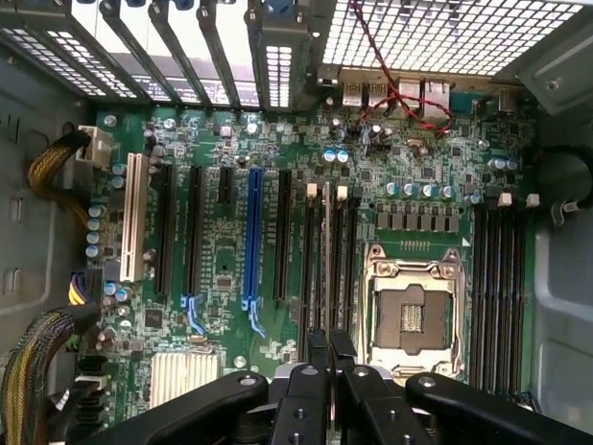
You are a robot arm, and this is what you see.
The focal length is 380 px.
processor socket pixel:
(414, 318)
